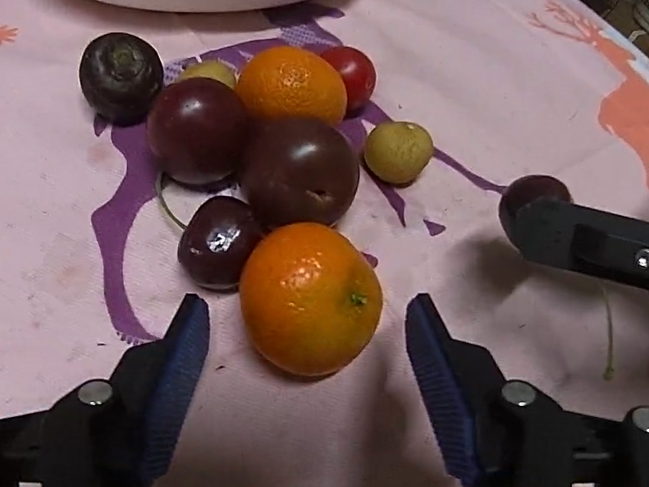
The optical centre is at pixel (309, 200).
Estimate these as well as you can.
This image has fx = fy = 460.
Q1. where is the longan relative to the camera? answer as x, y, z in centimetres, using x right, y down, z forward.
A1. (3.6, -1.6, 17.6)

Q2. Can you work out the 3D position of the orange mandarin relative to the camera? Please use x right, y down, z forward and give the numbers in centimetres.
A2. (0.1, 2.6, 11.2)

